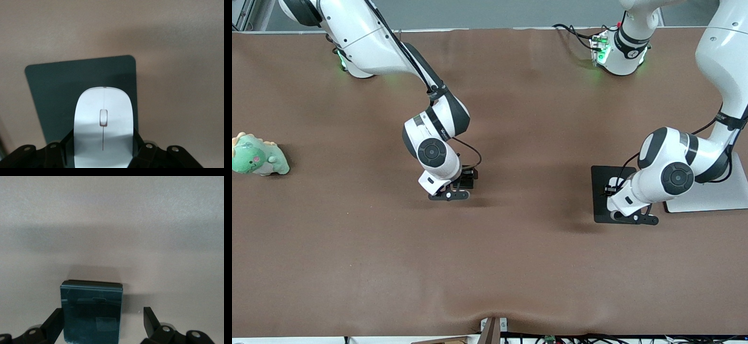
measured distance the mouse at (103, 122) to the surface at (32, 104): 14.8 cm
sensor-to-surface at (140, 40) distance: 18.9 cm
the mouse at (103, 122) depth (from camera): 12.6 cm
more distant of the surface at (32, 104) / the surface at (84, 22): the surface at (32, 104)
the surface at (182, 66) observed depth: 20.1 cm
dist the surface at (189, 26) to the surface at (140, 40): 7.0 cm
straight-line distance the surface at (37, 65) to the surface at (12, 9): 7.5 cm
